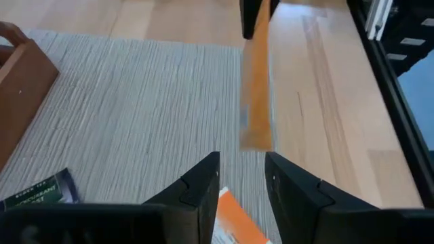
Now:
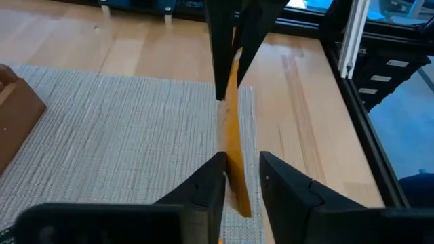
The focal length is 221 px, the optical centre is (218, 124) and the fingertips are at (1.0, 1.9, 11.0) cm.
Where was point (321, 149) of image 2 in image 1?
[343, 115]
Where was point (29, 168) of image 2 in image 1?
[47, 131]
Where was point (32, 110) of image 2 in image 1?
[46, 74]
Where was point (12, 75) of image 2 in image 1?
[21, 35]
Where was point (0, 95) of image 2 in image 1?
[12, 57]
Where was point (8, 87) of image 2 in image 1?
[18, 48]
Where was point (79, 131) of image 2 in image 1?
[93, 95]
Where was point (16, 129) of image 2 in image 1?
[31, 92]
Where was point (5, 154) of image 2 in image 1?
[23, 117]
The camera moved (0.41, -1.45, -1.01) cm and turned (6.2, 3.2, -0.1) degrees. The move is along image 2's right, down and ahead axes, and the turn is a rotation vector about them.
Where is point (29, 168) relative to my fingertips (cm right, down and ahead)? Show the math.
In image 1: (47, 131)
Lens distortion: small, but the point shifts too little to triangulate reliably
Estimated depth ≈ 22.2 cm
Right of the camera ≈ -19.4 cm
Down from the camera ≈ 4.5 cm
From the fingertips = (right, down, depth) - fingertips = (-19.4, 4.5, 22.2) - (1.0, 1.9, 11.0) = (-20.4, 2.6, 11.2) cm
Between the fingers? no
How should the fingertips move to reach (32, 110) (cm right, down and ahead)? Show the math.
In image 1: (46, 74)
Lens distortion: small, but the point shifts too little to triangulate reliably
Estimated depth ≈ 23.9 cm
Right of the camera ≈ -20.5 cm
Down from the camera ≈ -1.5 cm
From the fingertips = (right, down, depth) - fingertips = (-20.5, -1.5, 23.9) - (1.0, 1.9, 11.0) = (-21.5, -3.4, 12.9) cm
Between the fingers? no
